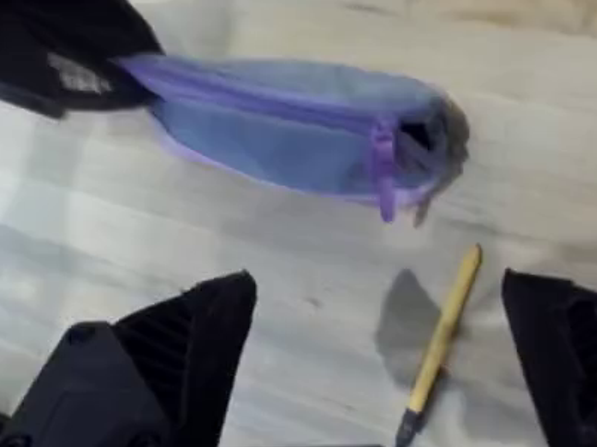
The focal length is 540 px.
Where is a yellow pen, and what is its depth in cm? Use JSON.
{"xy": [435, 354], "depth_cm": 34.9}
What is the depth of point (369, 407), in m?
0.367
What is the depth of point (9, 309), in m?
0.457
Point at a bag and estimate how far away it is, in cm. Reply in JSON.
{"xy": [327, 129], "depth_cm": 29.2}
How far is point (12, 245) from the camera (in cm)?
46.0
